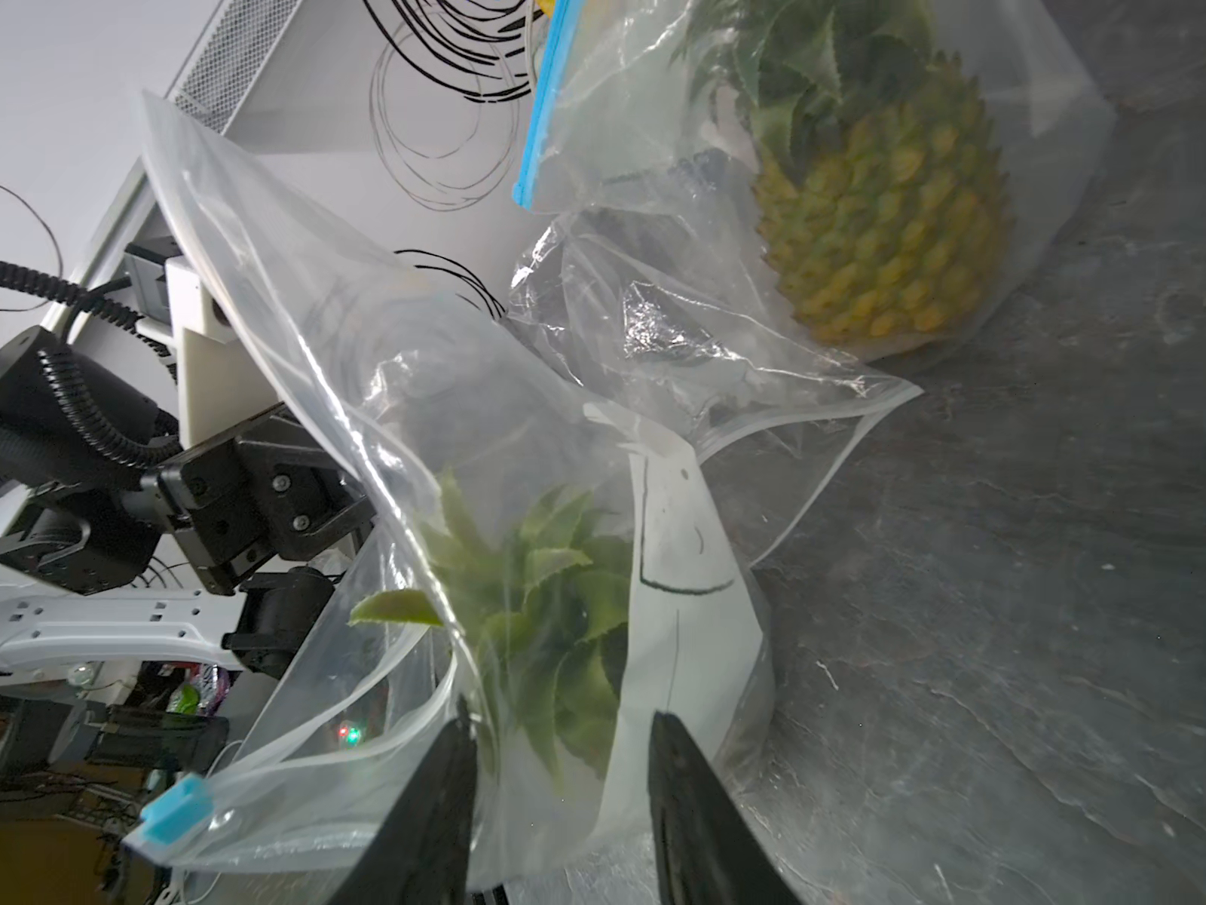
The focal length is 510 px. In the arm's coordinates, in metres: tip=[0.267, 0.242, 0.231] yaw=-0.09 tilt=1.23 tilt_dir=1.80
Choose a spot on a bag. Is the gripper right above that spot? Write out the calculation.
Bag: pixel (915, 124)
Going straight down, the gripper lands at: (889, 808)
Offset right in the picture ~ 0.118 m
Offset up in the picture ~ 0.210 m
Picture right, in the arm's axes = (cos(yaw), sin(yaw)) = (cos(-0.09), sin(-0.09)) = (0.996, -0.090)
Picture up, in the arm's axes = (-sin(yaw), cos(yaw)) = (0.090, 0.996)
Move = offset right * picture right + offset up * picture up = 0.118 * (0.996, -0.090) + 0.210 * (0.090, 0.996) = (0.136, 0.199) m
New position = tip + move = (0.267, 0.242) + (0.136, 0.199) = (0.403, 0.441) m
Length of the move = sqrt(0.136**2 + 0.199**2) = 0.241 m
Lined up (within 0.02 m)? 0.241 >= 0.02, so no
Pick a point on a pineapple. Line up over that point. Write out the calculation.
Pineapple: pixel (880, 190)
Going straight down, the gripper lands at: (889, 808)
Offset right in the picture ~ 0.099 m
Offset up in the picture ~ 0.206 m
Picture right, in the arm's axes = (cos(yaw), sin(yaw)) = (cos(-0.09), sin(-0.09)) = (0.996, -0.090)
Picture up, in the arm's axes = (-sin(yaw), cos(yaw)) = (0.090, 0.996)
Move = offset right * picture right + offset up * picture up = 0.099 * (0.996, -0.090) + 0.206 * (0.090, 0.996) = (0.117, 0.196) m
New position = tip + move = (0.267, 0.242) + (0.117, 0.196) = (0.384, 0.438) m
Length of the move = sqrt(0.117**2 + 0.196**2) = 0.228 m
Lined up before moving (within 0.02 m)? 0.228 >= 0.02, so no
